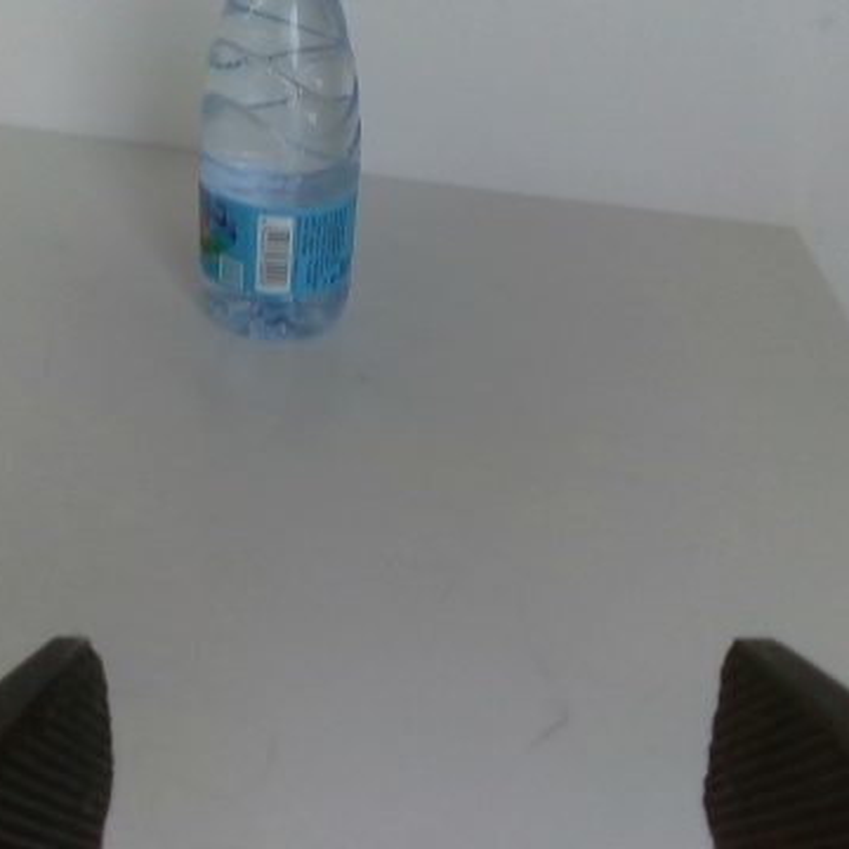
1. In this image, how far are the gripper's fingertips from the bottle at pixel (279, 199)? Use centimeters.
31 centimeters
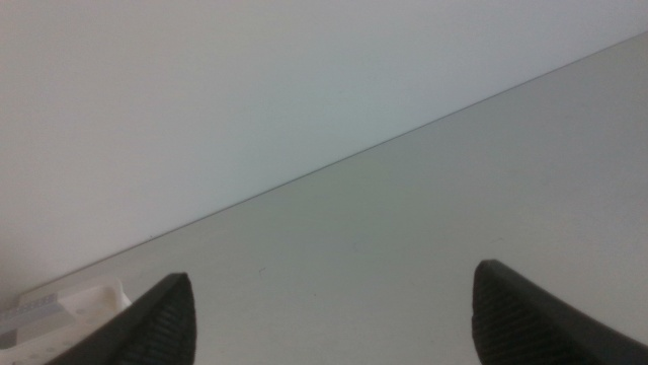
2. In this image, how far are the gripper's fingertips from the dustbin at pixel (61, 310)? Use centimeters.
39 centimeters
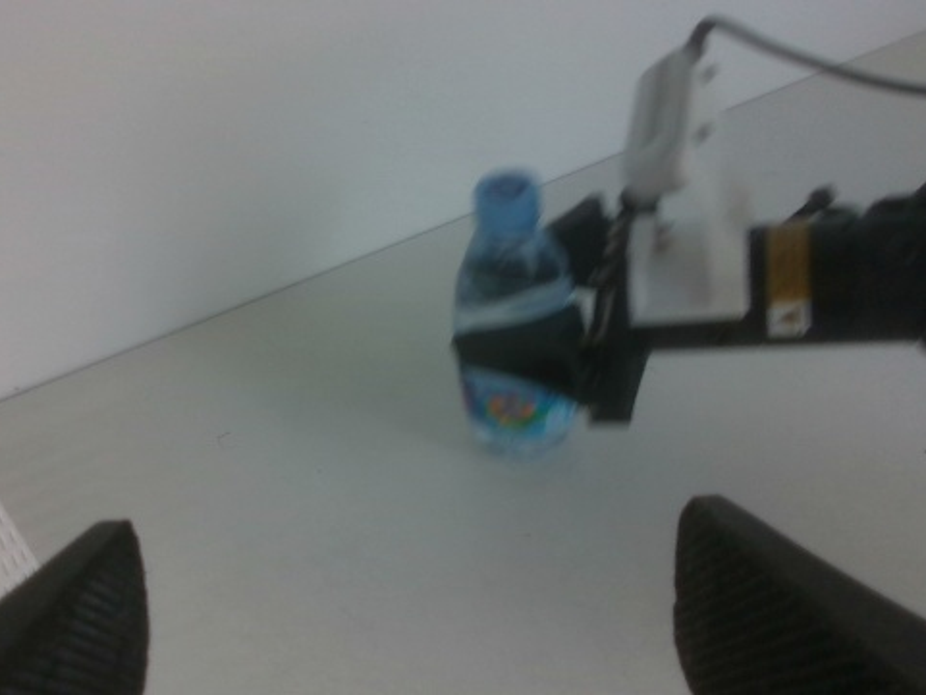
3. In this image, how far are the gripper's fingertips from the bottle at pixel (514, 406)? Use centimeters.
34 centimeters
